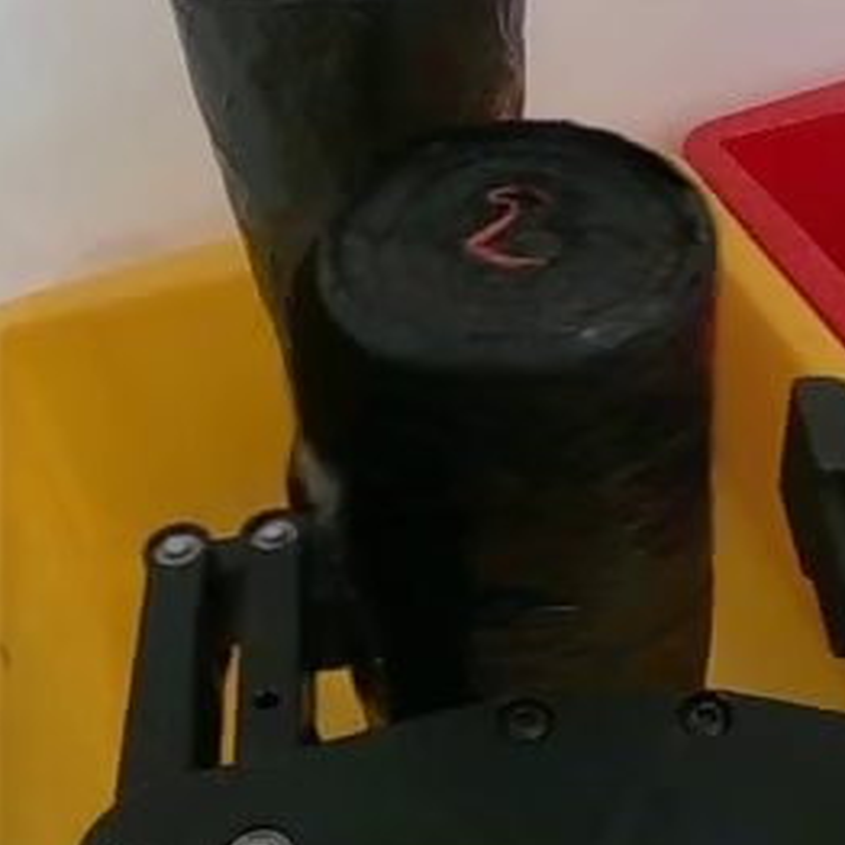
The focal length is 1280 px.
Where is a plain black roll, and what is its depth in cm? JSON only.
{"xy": [320, 11], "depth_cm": 19.4}
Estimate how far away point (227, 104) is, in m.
0.21
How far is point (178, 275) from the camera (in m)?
0.31
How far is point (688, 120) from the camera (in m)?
0.36
